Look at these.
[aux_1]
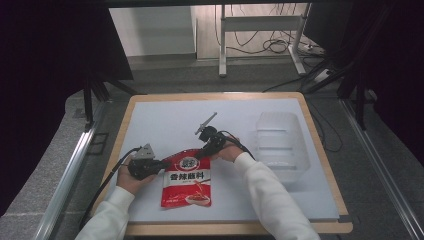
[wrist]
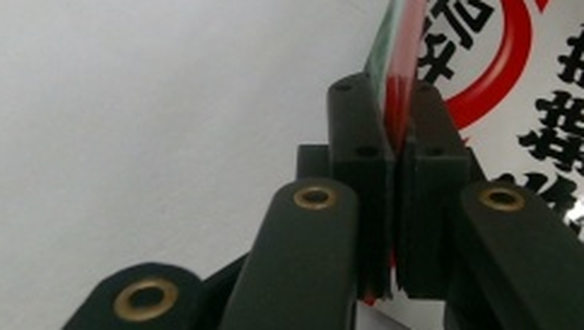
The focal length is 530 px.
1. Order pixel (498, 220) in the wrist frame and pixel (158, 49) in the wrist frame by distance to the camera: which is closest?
It looks like pixel (498, 220) in the wrist frame is nearer.
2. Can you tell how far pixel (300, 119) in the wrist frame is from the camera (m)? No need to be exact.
0.14 meters, roughly.
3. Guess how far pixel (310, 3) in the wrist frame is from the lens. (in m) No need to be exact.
It's 0.16 meters away.
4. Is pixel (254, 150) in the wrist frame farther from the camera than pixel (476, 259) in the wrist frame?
yes
